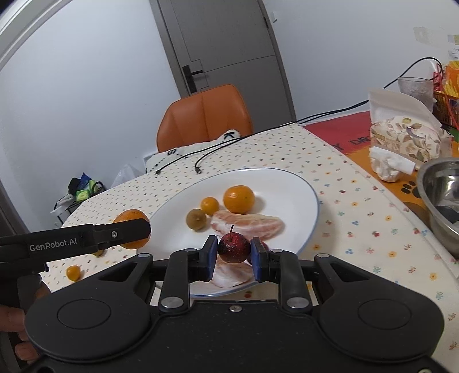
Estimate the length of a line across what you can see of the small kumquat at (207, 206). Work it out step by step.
True size ~ 2.4 cm
Edges: (203, 211), (216, 199)
Apparent size = sqrt((216 - 203)**2 + (211 - 199)**2) = 18 px
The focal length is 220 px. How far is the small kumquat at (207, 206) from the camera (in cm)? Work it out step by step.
Depth = focal length * true size / apparent size = 220 * 2.4 / 18 = 29.3 cm
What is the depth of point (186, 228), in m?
0.279
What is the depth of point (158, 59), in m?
1.415
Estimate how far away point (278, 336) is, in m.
0.044
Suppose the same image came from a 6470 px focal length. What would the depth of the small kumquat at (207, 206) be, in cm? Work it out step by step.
Depth = focal length * true size / apparent size = 6470 * 2.4 / 18 = 862.7 cm
